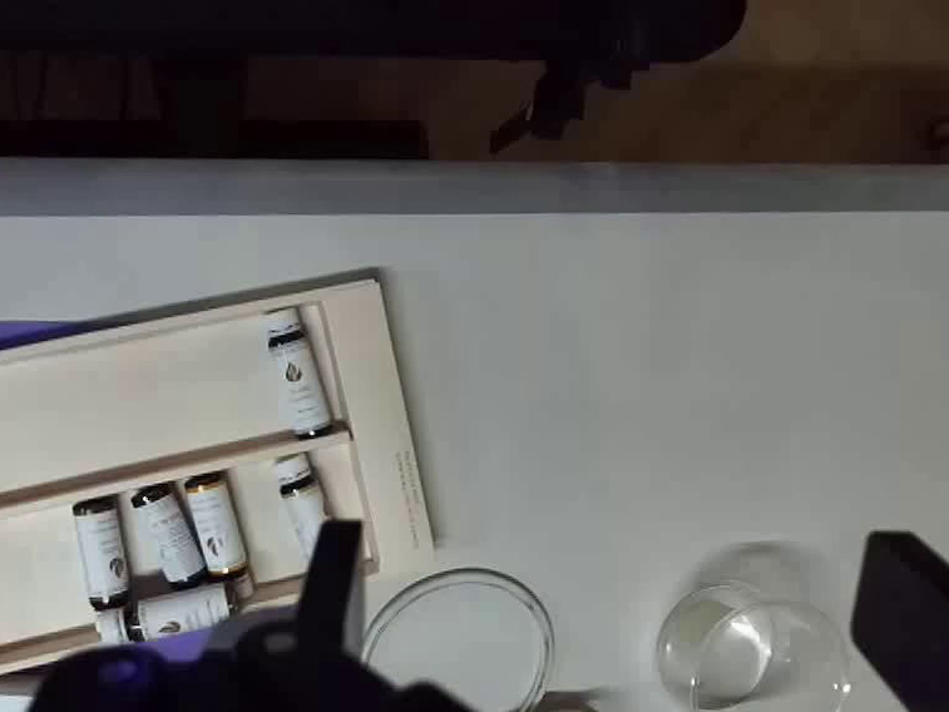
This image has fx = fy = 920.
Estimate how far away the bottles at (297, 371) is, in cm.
54.8
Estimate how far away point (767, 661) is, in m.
0.674
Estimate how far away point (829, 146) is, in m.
1.459
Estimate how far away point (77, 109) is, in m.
1.149
